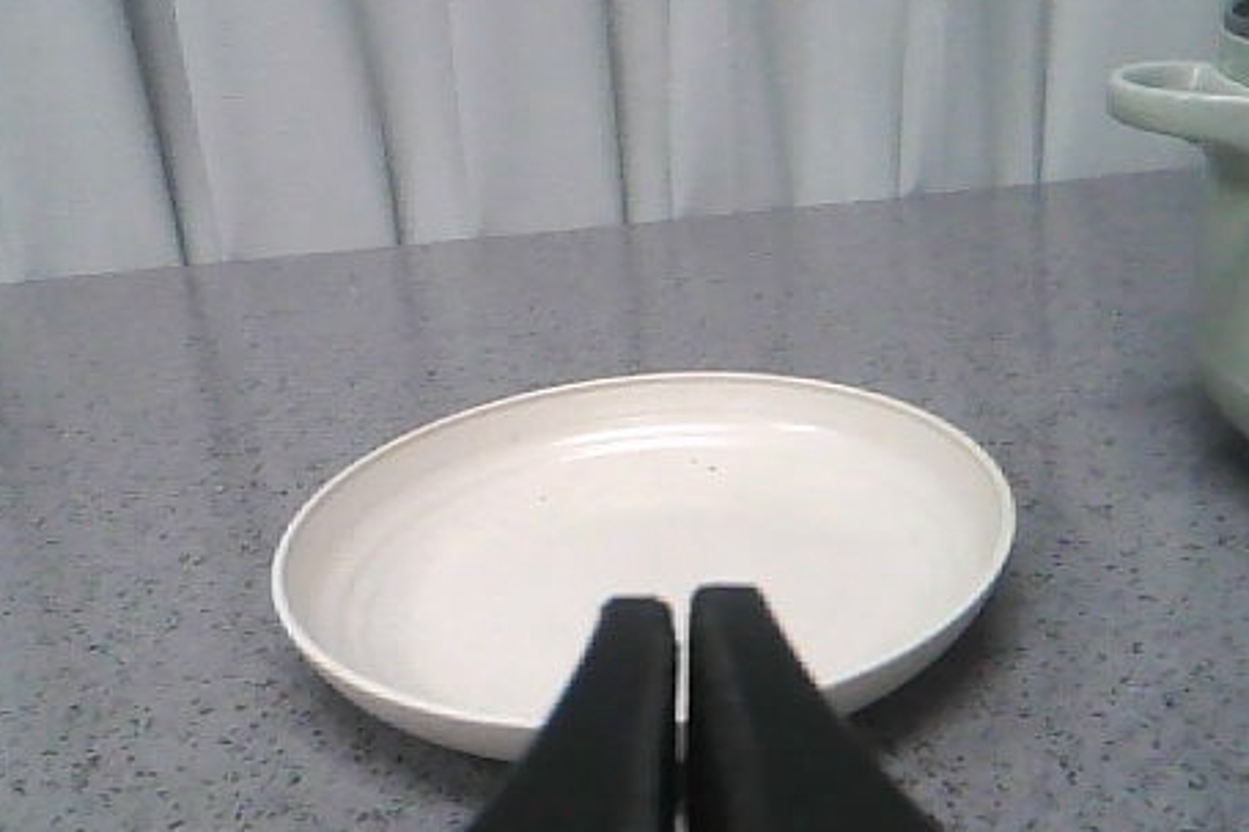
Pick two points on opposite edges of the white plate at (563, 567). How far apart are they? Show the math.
Actual span ≈ 18.8 cm
Opposite edges: (278, 607), (1012, 505)
Span in pixels = sqrt((1012 - 278)^2 + (607 - 505)^2) = 741 px
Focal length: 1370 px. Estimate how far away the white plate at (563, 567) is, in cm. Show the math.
Depth = focal length * actual span / span in pixels = 1370 * 18.8 / 741 = 34.8 cm
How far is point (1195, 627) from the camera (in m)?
0.346
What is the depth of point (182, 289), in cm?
72.8
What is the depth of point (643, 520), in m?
0.411
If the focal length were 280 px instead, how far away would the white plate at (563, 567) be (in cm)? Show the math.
Depth = focal length * actual span / span in pixels = 280 * 18.8 / 741 = 7.1 cm
